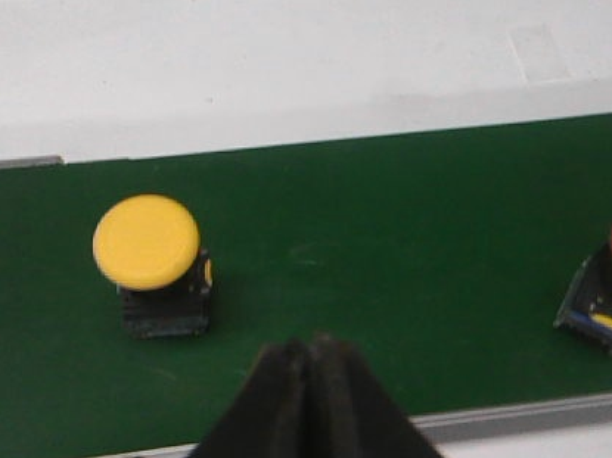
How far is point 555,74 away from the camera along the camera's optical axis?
486 mm

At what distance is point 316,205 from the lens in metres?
0.356

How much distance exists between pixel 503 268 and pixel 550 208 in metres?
0.043

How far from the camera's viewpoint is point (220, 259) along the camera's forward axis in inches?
13.45

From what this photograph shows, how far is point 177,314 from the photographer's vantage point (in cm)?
30.8

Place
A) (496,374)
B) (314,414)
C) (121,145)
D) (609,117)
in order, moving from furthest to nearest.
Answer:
(121,145) → (609,117) → (496,374) → (314,414)

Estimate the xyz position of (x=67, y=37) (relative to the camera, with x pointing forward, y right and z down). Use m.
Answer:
(0.486, -0.160, -0.128)

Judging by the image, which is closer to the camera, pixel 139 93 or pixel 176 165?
pixel 176 165

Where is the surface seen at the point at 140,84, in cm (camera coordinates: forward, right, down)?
(47.1, -10.7, -9.4)

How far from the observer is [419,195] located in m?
0.360

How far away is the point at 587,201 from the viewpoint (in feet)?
1.184

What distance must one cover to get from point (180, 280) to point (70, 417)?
0.253 ft

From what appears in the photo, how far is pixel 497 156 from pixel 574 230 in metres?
0.053

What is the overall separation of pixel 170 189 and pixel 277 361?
25.9 centimetres

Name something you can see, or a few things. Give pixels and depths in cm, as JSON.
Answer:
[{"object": "yellow button", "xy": [146, 242], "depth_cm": 28.6}]

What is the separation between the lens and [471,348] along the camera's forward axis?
32.4cm

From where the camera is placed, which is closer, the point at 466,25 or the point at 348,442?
the point at 348,442

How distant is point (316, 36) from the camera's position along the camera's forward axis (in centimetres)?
49.6
